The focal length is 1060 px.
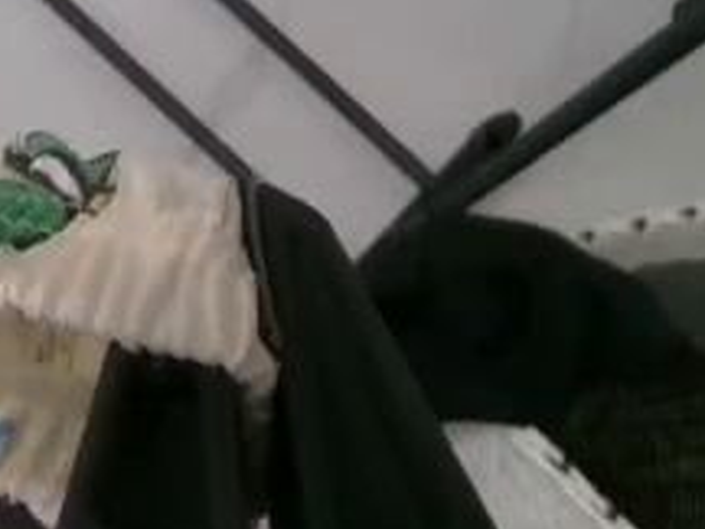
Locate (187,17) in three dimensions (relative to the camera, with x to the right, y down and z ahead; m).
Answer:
(-0.173, -0.257, 1.085)

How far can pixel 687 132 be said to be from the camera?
1.308 m

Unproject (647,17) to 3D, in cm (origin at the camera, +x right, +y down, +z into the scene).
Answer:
(34.1, -29.3, 133.9)

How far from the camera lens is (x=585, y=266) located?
547 millimetres

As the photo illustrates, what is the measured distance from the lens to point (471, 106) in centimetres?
119.7

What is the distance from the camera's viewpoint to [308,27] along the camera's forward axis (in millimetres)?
1143

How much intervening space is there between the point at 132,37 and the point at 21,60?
0.119m

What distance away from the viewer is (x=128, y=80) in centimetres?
103.5

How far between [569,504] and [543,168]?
654mm

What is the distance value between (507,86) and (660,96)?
0.659 ft

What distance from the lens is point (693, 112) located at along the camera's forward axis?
1321 mm

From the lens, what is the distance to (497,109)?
1.209m

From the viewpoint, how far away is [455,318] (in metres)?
0.580

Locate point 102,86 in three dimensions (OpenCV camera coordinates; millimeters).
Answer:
(-249, -177, 1024)

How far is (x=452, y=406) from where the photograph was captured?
59.2 centimetres
